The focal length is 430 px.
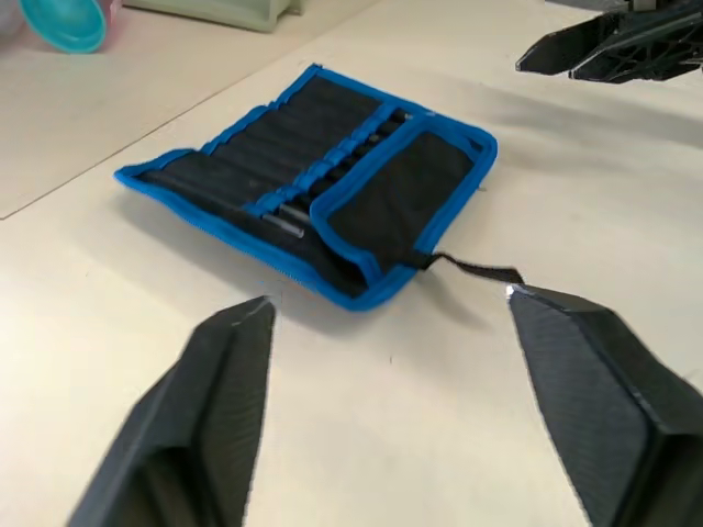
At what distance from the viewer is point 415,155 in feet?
0.967

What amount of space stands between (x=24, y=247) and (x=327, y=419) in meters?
0.185

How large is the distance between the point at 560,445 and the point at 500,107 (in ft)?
1.186

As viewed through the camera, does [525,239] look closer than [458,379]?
No

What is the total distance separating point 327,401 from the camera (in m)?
0.182

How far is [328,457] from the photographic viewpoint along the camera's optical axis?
16.5 centimetres

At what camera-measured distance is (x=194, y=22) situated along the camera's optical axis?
1.500 ft

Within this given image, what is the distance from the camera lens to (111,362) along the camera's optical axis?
0.185 metres

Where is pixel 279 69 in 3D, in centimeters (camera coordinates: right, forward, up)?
(-6.7, 39.4, 17.7)

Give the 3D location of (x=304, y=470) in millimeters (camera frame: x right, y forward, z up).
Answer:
(-18, 160, -77)

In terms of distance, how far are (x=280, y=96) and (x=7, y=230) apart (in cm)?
20.6

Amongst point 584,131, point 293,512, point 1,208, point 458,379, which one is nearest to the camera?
point 293,512

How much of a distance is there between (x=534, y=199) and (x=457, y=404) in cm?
17.1

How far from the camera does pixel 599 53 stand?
271 mm

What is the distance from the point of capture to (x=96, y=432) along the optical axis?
164 millimetres

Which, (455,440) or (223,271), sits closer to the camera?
(455,440)

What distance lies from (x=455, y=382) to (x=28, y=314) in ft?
0.650

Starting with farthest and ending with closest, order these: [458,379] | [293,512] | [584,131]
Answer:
[584,131], [458,379], [293,512]

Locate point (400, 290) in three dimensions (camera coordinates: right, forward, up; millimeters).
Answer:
(25, 229, -14)

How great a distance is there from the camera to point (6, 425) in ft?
0.533

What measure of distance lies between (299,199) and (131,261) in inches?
3.79

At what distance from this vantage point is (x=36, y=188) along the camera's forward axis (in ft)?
0.845
